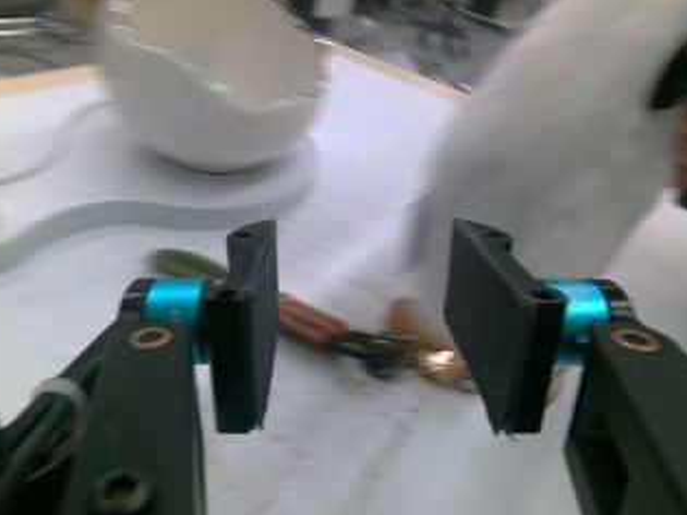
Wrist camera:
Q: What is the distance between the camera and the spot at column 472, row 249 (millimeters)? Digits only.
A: 98
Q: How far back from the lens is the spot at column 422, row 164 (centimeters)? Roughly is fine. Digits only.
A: 40
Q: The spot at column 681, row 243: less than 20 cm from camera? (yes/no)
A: no
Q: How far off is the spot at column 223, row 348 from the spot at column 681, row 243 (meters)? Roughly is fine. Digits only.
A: 0.43
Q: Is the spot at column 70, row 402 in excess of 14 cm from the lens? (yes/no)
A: no
